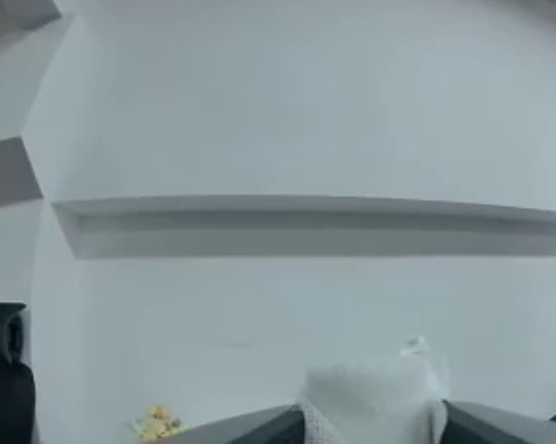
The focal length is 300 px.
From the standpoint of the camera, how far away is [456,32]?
1061 millimetres

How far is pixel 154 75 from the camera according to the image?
3.342ft

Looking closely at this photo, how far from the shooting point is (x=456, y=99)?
94.6cm

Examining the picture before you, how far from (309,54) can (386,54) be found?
0.946 feet

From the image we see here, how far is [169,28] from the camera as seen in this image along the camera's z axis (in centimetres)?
109.0

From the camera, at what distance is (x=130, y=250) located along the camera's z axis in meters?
1.01

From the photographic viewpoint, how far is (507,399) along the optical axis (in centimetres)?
75.2

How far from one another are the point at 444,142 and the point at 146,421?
124.3 cm

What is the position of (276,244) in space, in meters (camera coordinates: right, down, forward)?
(-0.008, 0.073, 0.985)

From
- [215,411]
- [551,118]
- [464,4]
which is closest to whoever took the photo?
[215,411]

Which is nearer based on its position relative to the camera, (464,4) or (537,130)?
(537,130)

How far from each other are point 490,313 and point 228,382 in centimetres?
94.8

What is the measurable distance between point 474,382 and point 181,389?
3.276 ft

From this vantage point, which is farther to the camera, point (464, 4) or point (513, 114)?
point (464, 4)

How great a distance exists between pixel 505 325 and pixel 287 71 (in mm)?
1218

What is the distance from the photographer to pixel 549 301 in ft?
2.78

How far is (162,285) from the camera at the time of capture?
0.97 meters

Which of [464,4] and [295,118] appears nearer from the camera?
[295,118]

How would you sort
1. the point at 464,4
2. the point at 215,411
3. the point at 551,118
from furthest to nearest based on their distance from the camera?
the point at 464,4, the point at 551,118, the point at 215,411

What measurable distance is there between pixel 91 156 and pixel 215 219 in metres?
0.45

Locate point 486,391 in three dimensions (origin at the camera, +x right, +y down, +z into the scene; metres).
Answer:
(0.719, 0.608, 0.773)

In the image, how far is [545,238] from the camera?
93.1cm

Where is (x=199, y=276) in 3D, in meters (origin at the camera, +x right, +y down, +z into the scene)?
(-0.256, 0.169, 0.968)
